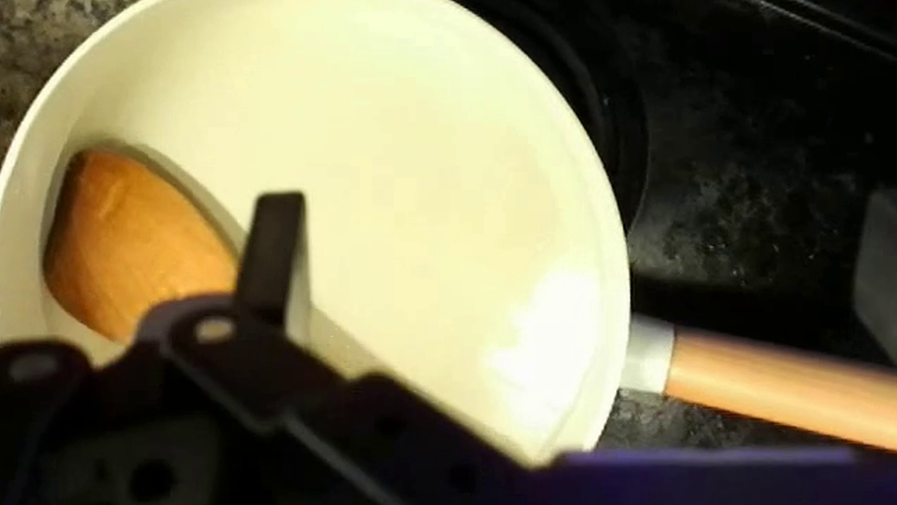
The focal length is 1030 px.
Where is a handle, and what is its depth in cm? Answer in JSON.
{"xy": [819, 393], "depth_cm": 42.5}
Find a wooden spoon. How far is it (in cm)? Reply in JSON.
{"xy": [136, 249], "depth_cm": 49.2}
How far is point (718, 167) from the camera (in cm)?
48.3
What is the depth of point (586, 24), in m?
0.490
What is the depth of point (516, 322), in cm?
47.3
